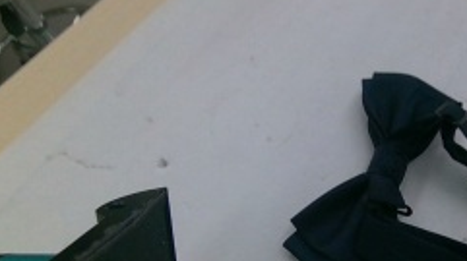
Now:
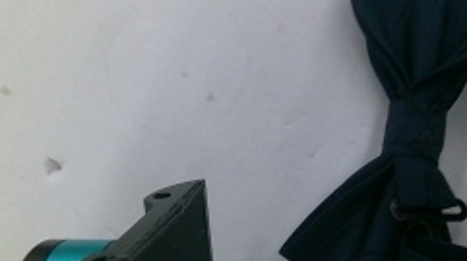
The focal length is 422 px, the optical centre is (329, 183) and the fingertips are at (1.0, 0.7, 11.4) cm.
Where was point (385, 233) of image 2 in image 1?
[358, 217]
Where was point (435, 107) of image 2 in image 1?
[399, 150]
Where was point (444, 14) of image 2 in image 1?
[414, 108]
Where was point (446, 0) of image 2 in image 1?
[416, 102]
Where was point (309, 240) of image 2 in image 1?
[309, 217]
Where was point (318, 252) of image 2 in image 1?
[314, 226]
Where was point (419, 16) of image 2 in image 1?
[397, 105]
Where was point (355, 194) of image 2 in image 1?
[342, 193]
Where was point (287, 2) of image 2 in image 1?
[327, 97]
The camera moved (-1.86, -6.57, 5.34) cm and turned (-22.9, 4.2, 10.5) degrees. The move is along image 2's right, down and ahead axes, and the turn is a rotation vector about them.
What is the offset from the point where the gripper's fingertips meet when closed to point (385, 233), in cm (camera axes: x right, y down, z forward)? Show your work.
Match in image 1: (358, 217)
Lens distortion: small
With the camera's turn undone = (358, 217) rotated by (22.9, -4.2, -10.5) degrees = (317, 41)
Parallax in y = 41 - 233 = -192 px
Pixels from centre = 41 - 183 = -142 px
Depth = (focal length * move down - pixels from centre * move ahead) / parallax = (422 * (-6.57) - (-142) * 5.34) / (-192) = (-2772.54 - (-758.28)) / (-192) = -2014.26 / (-192) = 10.5 cm
Right of the camera = (x - centre x) * depth / focal length = (385 - 329) * 10.5 / 422 = 1.4 cm
Down from the camera = (y - centre y) * depth / focal length = (233 - 183) * 10.5 / 422 = 1.2 cm
Offset = (right, down, depth) - fingertips = (1.4, 1.2, 10.5) - (1.0, 0.7, 11.4) = (0.4, 0.5, -0.9) cm
Between the fingers? yes
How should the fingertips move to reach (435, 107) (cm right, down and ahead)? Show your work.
Match in image 1: (399, 150)
Lens distortion: small
With the camera's turn undone = (399, 150) rotated by (22.9, -4.2, -10.5) degrees = (349, -45)
Parallax in y = -45 - 107 = -152 px
Pixels from centre = -45 - 183 = -228 px
Depth = (focal length * move down - pixels from centre * move ahead) / parallax = (422 * (-6.57) - (-228) * 5.34) / (-152) = (-2772.54 - (-1217.52)) / (-152) = -1555.02 / (-152) = 10.2 cm
Right of the camera = (x - centre x) * depth / focal length = (435 - 329) * 10.2 / 422 = 2.6 cm
Down from the camera = (y - centre y) * depth / focal length = (107 - 183) * 10.2 / 422 = -1.8 cm
Offset = (right, down, depth) - fingertips = (2.6, -1.8, 10.2) - (1.0, 0.7, 11.4) = (1.6, -2.5, -1.2) cm
Between the fingers? no
